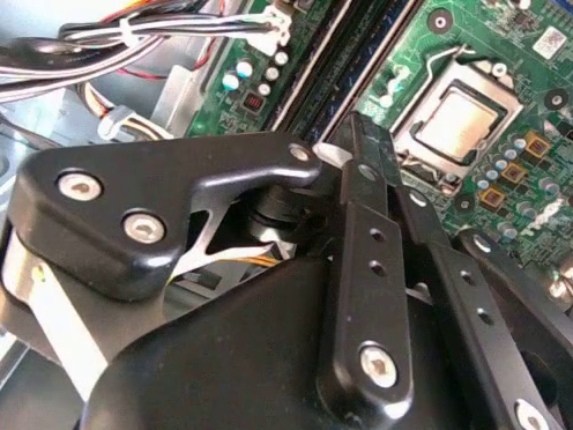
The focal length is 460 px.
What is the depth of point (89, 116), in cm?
21.8
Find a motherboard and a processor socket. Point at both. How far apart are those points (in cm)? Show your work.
Motherboard: pixel (519, 36), depth ≈ 21.9 cm
Processor socket: pixel (458, 117), depth ≈ 23.3 cm
Gap in the image plane ≈ 4.5 cm
Depth gap = 23.3 - 21.9 = 1.4 cm
Straight-line distance = sqrt(gap in the image plane^2 + depth gap^2) = sqrt(4.5^2 + 1.4^2) = 4.7 cm
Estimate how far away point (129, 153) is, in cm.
8.8
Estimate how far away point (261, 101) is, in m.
0.229
